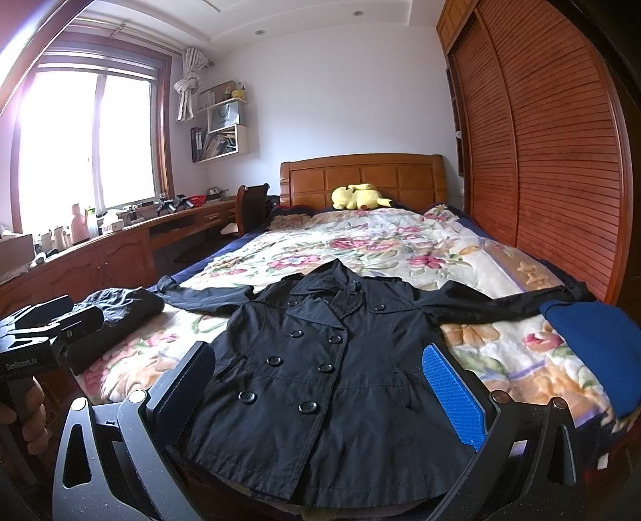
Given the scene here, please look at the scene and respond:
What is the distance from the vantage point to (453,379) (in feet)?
0.261

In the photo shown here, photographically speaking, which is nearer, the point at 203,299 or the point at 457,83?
the point at 203,299

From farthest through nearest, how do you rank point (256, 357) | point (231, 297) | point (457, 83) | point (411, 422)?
point (457, 83)
point (231, 297)
point (256, 357)
point (411, 422)

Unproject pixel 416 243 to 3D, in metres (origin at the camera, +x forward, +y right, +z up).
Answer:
(1.053, 0.430, 0.140)

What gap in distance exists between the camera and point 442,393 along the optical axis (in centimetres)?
8.8

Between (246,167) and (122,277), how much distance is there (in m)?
1.559

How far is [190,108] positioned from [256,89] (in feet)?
2.116

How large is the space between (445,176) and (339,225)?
1027 mm

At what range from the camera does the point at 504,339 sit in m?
0.383

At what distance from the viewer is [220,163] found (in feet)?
7.092

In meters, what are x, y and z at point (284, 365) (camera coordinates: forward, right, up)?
(0.388, -0.058, -0.149)

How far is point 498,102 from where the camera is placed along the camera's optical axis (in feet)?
2.503

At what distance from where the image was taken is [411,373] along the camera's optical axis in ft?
1.110

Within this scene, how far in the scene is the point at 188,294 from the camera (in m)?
0.704

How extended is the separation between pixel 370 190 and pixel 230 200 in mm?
1266

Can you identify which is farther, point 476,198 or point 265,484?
point 476,198

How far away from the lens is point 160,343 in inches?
18.16

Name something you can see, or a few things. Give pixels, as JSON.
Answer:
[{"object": "blue folded cloth", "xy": [593, 337]}]
